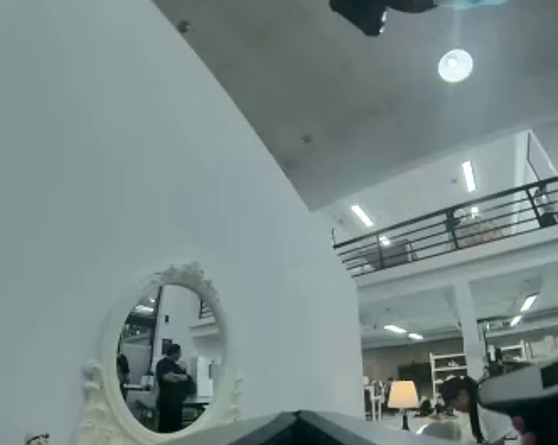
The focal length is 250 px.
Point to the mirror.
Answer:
[164,361]

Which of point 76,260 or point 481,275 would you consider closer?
point 76,260

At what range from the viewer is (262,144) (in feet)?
5.946

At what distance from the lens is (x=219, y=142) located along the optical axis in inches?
57.68

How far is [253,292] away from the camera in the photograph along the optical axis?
121.2 centimetres

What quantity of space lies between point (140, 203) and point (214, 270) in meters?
0.415

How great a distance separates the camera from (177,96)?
4.366 feet

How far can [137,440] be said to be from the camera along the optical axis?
549 millimetres

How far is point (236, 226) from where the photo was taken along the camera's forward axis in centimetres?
131.0

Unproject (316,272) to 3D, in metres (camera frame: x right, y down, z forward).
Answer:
(0.260, 0.341, 1.743)

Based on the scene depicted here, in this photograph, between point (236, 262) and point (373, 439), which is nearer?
point (373, 439)

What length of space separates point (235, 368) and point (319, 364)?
0.691m

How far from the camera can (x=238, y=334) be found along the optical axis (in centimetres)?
103.5

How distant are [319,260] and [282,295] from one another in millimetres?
559

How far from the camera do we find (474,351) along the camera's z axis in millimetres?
2505

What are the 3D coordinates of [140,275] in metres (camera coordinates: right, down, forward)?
(-0.497, 0.170, 0.837)

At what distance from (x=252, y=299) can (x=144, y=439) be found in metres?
0.760
